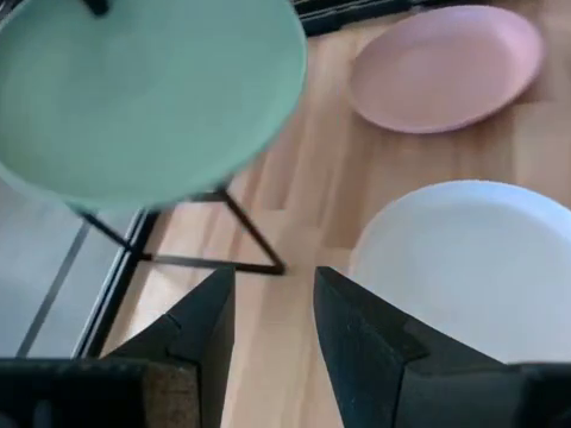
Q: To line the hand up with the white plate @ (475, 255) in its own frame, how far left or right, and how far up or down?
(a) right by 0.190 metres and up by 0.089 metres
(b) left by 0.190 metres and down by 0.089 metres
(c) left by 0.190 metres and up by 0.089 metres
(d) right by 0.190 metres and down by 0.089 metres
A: (d) right by 0.190 metres and down by 0.089 metres
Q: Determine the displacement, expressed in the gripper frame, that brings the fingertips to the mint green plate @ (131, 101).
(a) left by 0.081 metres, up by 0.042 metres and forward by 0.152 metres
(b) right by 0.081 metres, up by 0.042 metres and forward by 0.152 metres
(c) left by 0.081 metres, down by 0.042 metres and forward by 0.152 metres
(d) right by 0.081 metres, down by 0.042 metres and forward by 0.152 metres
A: (a) left by 0.081 metres, up by 0.042 metres and forward by 0.152 metres
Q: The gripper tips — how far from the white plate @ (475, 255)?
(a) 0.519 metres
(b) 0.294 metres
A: (b) 0.294 metres
